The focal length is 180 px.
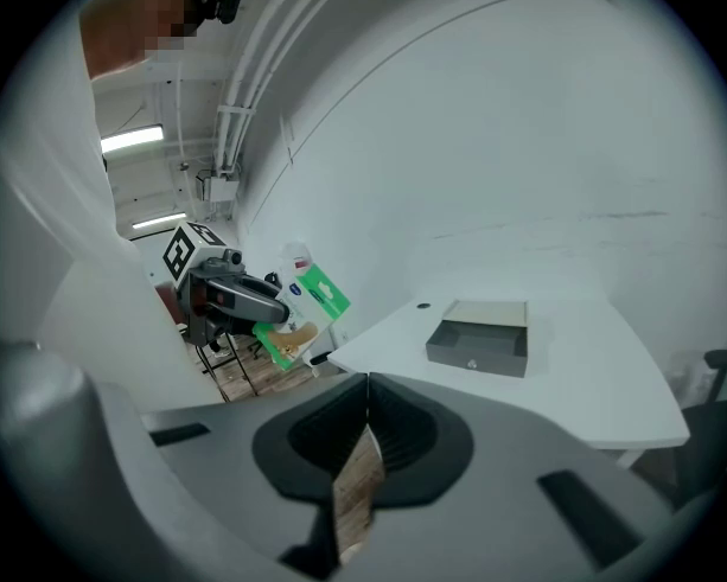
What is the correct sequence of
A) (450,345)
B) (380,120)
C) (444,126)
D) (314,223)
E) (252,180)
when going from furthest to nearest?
1. (252,180)
2. (314,223)
3. (380,120)
4. (444,126)
5. (450,345)

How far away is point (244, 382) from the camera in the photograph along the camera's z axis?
5.012ft

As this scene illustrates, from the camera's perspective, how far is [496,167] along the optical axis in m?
0.471

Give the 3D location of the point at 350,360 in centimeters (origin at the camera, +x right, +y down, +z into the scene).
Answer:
(-3.7, 19.8, 48.8)

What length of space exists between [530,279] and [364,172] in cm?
92.7

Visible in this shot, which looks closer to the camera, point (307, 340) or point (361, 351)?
point (307, 340)

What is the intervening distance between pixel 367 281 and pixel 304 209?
854 millimetres

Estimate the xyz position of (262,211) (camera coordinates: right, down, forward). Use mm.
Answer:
(-1348, -1053, 2102)

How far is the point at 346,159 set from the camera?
36.12 inches

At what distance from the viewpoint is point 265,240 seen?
229.4 centimetres

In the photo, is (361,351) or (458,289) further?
(458,289)

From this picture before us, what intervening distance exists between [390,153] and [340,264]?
76.8cm

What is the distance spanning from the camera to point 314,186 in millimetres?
1196

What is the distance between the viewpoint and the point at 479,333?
41.1 centimetres

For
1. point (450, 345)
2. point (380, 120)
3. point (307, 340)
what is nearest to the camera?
point (307, 340)

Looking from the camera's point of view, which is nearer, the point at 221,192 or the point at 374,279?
the point at 374,279

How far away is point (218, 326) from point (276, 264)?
224.7 cm

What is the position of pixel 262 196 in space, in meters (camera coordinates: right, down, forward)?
(-1.306, -1.217, 1.984)

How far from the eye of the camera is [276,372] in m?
1.674

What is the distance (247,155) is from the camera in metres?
2.079

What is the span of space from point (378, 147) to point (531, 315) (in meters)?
0.974

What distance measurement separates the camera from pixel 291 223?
5.298 ft

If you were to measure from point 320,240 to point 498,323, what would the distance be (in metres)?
1.274
